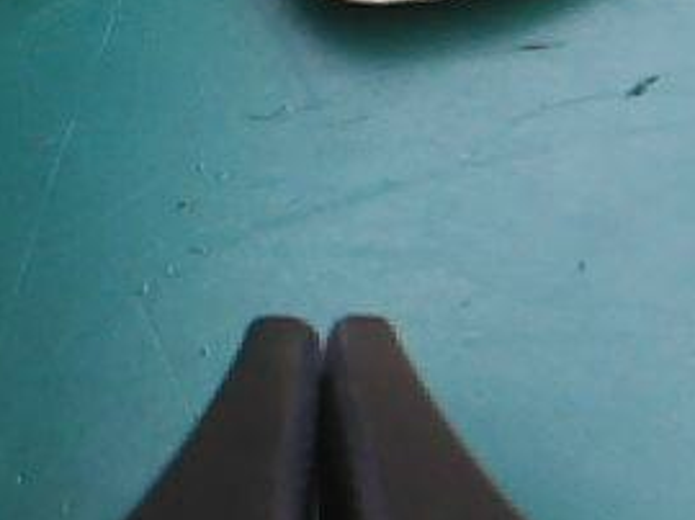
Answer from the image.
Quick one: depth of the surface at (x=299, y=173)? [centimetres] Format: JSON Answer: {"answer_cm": 21.4}
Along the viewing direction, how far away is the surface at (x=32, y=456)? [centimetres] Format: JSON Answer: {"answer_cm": 21.1}
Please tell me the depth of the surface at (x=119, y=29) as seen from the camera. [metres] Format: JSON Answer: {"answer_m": 0.222}
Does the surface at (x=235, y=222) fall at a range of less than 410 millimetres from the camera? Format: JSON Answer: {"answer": true}
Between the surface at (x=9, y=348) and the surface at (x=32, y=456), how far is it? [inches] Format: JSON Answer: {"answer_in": 0.7}
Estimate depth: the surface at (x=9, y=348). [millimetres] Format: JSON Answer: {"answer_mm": 214}
